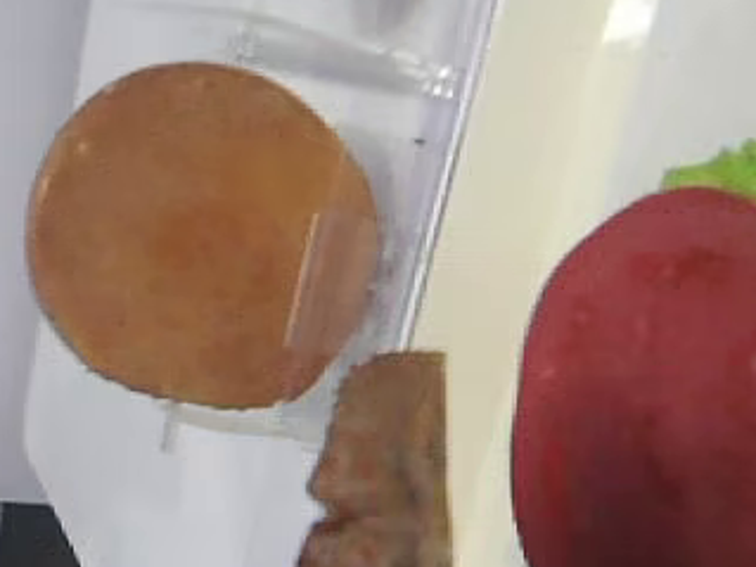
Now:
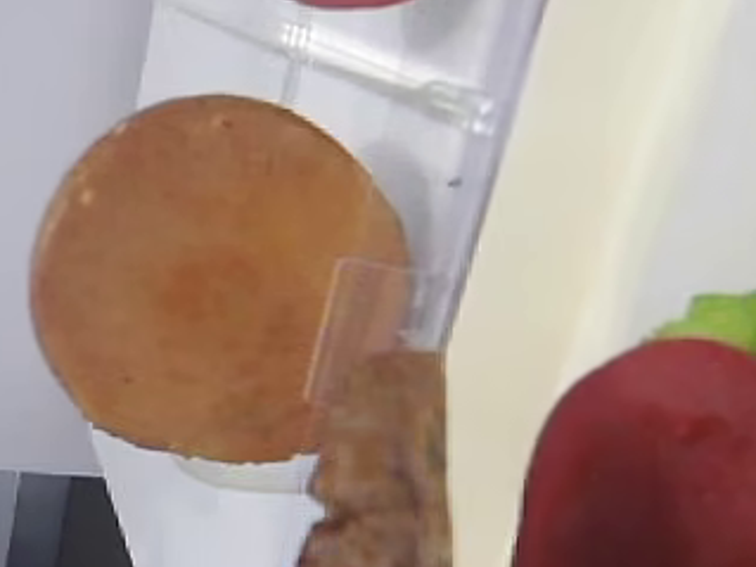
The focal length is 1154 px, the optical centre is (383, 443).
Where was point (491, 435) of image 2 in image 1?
[472, 348]
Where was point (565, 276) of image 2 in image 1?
[535, 197]
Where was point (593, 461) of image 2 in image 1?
[586, 318]
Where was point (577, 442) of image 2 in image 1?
[569, 305]
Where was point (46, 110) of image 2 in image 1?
out of view
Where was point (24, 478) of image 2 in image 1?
out of view
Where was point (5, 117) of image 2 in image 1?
out of view
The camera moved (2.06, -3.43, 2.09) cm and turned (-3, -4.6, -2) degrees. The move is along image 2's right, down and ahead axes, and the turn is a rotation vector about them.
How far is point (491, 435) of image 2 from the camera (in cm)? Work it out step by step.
Same point in image 1: (472, 348)
Lens distortion: small
With the camera's turn undone = (472, 348) rotated by (3, 4.6, 2) degrees = (571, 290)
Disparity in y = 290 - 435 = -145 px
Pixels from centre = 290 - 443 = -153 px
Depth = (focal length * move down - pixels from centre * move ahead) / disparity = (1154 * (-3.43) - (-153) * 2.09) / (-145) = (-3958.22 - (-319.77)) / (-145) = -3638.45 / (-145) = 25.1 cm
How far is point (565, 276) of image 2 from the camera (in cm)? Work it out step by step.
Same point in image 1: (535, 197)
Lens distortion: small
With the camera's turn undone = (535, 197) rotated by (3, 4.6, 2) degrees = (643, 136)
Disparity in y = 136 - 276 = -140 px
Pixels from centre = 136 - 443 = -307 px
Depth = (focal length * move down - pixels from centre * move ahead) / disparity = (1154 * (-3.43) - (-307) * 2.09) / (-140) = (-3958.22 - (-641.63)) / (-140) = -3316.59 / (-140) = 23.7 cm
